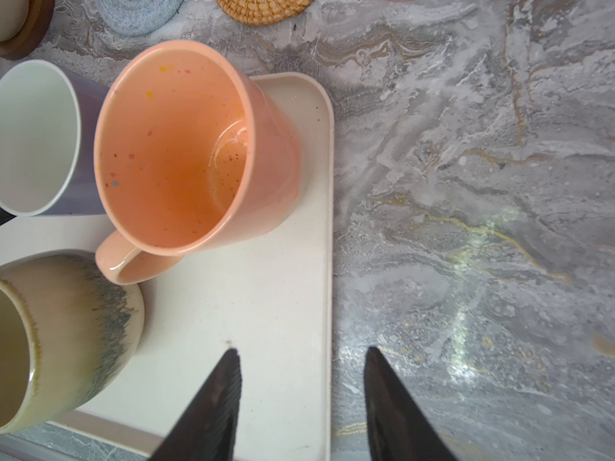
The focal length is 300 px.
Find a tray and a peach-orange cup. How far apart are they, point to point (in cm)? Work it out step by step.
Tray: at (246, 295), depth ≈ 22.0 cm
Peach-orange cup: at (197, 145), depth ≈ 20.6 cm
Gap in the image plane ≈ 10.7 cm
Depth gap = 22.0 - 20.6 = 1.4 cm
Straight-line distance = √(gap in the image plane² + depth gap²) = √(10.7² + 1.4²) = 10.8 cm
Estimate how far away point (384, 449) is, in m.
0.074
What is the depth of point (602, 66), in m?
0.164
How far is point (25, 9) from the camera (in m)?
0.294
